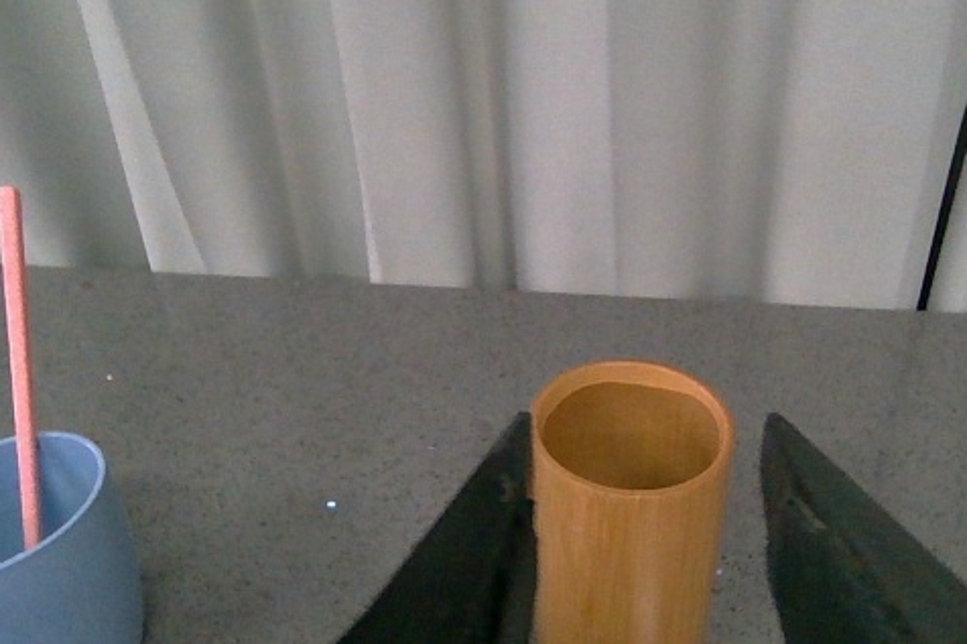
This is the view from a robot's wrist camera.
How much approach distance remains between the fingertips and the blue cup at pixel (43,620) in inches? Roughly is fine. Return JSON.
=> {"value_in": 5}
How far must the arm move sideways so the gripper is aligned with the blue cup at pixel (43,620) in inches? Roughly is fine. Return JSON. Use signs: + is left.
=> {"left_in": 8}
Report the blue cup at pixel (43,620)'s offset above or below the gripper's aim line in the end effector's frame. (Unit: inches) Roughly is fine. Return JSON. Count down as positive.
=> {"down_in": 8}
